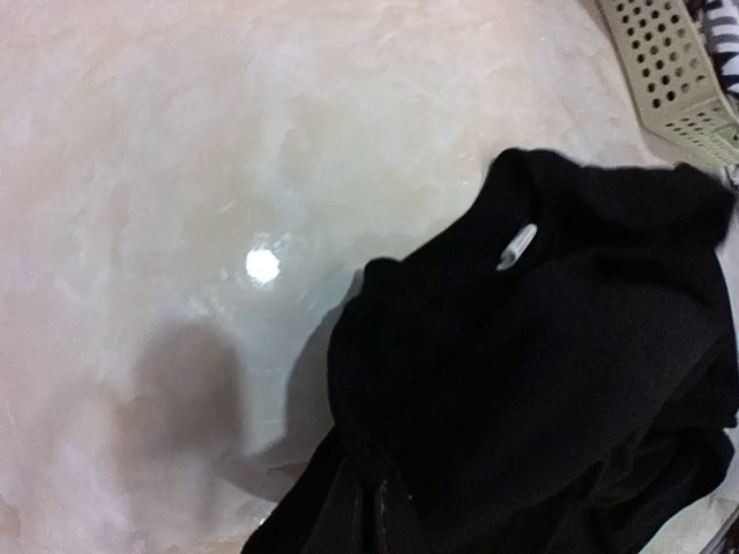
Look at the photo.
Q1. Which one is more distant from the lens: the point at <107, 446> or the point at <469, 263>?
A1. The point at <469, 263>

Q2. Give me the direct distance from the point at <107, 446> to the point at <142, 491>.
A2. Approx. 2.2 centimetres

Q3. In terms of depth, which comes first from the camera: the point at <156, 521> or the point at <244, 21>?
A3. The point at <156, 521>

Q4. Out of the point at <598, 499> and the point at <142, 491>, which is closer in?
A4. The point at <142, 491>

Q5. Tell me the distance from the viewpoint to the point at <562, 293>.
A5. Approx. 13.9 centimetres

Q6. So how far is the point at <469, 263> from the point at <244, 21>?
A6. Approx. 15.6 centimetres

